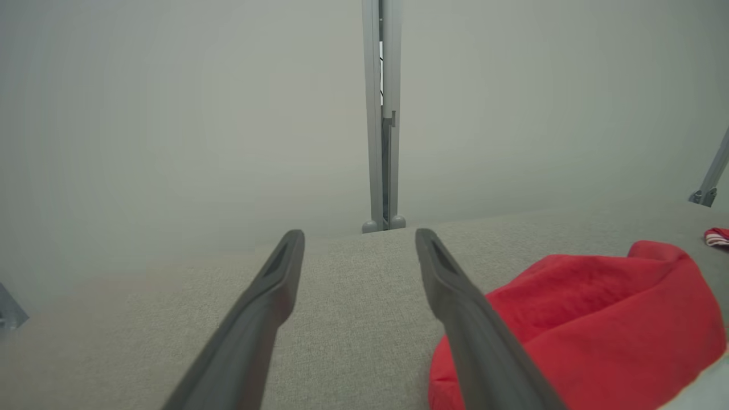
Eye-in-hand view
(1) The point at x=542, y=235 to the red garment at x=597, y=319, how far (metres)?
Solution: 0.238 m
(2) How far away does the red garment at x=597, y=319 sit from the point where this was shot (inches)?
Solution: 6.6 in
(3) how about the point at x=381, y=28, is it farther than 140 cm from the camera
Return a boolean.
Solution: false
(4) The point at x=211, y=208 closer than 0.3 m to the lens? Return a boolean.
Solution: false
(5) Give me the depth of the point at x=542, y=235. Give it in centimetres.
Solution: 38.0 cm
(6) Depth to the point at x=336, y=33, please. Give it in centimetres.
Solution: 53.0 cm
